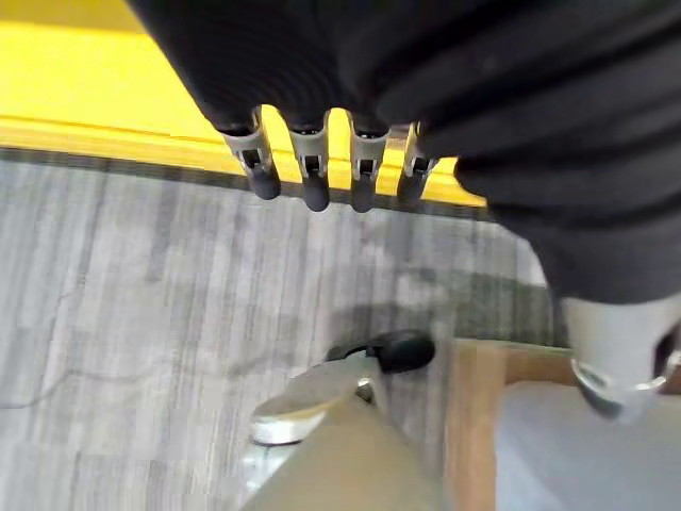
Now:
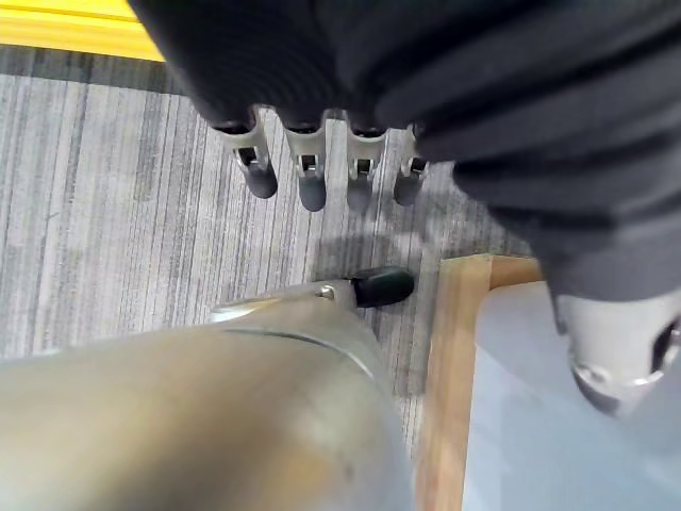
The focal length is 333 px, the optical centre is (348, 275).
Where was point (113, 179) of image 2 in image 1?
[126, 261]
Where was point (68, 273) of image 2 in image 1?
[75, 353]
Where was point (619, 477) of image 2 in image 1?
out of view
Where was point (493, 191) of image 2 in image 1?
on the gripper
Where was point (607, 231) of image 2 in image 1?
on the gripper
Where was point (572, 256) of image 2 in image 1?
on the gripper
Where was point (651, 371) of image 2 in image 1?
on the gripper
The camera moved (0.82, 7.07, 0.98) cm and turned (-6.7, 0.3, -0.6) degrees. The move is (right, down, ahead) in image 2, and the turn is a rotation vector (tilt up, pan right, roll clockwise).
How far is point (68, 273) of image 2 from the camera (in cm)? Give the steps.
Same point in image 1: (75, 353)
Lens distortion: small
Corrected for the turn = (75, 353) rotated by (6.7, -0.3, 0.6) degrees = (77, 310)
Parallax in y = 310 - 273 = 37 px
Pixels from centre = 310 - 275 = 35 px
Depth = (focal length * move down - pixels from centre * move ahead) / parallax = (333 * 7.07 - 35 * 0.98) / 37 = (2354.31 - 34.3) / 37 = 2320.01 / 37 = 62.7 cm
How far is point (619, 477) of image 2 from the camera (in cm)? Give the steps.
Same point in image 1: out of view, so can't triangulate
Estimated depth ≈ 21.5 cm
